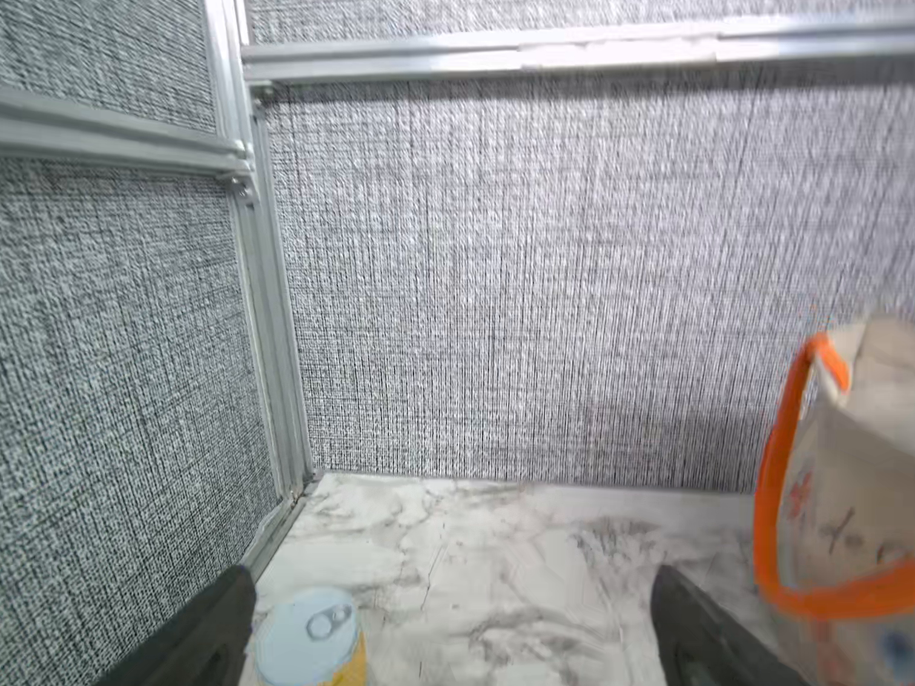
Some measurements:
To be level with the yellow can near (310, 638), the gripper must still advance 105 mm.
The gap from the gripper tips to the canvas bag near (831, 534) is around 273 mm.
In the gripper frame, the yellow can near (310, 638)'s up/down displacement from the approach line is 203 mm down.
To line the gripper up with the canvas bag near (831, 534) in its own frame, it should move 228 mm right and 108 mm down.
